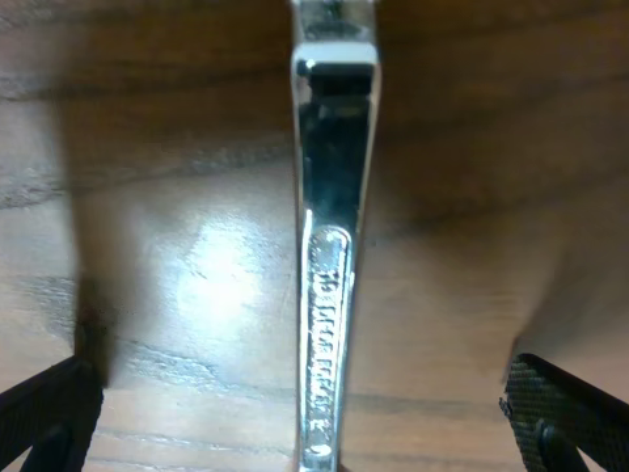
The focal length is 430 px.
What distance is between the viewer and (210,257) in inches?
3.15

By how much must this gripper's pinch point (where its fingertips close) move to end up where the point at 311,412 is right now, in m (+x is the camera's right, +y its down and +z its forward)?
(0.003, 0.006, 0.004)

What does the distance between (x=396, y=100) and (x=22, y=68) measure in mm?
56

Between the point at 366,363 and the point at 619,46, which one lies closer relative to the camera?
the point at 619,46

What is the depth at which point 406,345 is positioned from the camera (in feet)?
0.310

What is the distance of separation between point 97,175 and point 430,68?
56 millimetres

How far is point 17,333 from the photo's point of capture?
8.8 centimetres

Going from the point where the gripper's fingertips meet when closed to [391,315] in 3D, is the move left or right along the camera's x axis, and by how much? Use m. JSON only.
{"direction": "right", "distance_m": 0.020}

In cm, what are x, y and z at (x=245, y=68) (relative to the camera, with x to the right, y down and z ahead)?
(-1.0, -2.5, 6.3)

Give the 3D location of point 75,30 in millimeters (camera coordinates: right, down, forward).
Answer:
(-34, -29, 59)

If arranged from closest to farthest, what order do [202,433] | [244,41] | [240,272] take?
[244,41] → [240,272] → [202,433]

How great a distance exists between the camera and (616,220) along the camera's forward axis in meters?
0.080

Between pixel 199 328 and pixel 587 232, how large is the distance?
0.079m

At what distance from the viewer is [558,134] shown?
0.070m

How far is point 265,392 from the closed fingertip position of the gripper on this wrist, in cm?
1.0

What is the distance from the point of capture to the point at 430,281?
85 mm

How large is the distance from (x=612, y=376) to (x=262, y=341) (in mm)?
84

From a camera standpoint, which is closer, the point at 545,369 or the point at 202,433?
the point at 545,369

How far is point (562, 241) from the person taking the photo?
0.082 m

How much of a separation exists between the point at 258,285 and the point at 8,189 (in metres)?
0.047

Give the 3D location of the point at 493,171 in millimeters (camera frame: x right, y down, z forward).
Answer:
(30, -11, 73)

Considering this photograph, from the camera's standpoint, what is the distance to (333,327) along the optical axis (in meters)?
0.084

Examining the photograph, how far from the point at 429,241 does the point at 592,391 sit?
0.130 ft

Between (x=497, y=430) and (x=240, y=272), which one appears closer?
(x=240, y=272)

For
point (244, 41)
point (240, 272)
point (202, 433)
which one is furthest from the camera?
point (202, 433)

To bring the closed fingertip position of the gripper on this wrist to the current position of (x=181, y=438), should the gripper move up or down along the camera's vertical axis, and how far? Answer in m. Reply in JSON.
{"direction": "down", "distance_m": 0.018}

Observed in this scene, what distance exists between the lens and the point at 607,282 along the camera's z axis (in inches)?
3.46
